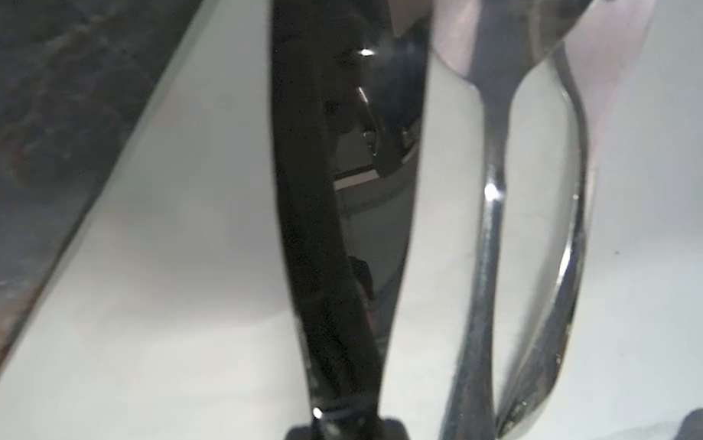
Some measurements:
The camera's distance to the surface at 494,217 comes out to 115 mm.
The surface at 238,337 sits 116 mm from the camera.
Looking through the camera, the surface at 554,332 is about 142 mm away.
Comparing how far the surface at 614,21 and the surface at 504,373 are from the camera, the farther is the surface at 504,373.
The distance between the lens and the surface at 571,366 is 155 mm.
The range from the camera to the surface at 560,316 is 139 mm.
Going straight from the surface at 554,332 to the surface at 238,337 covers 82 mm.
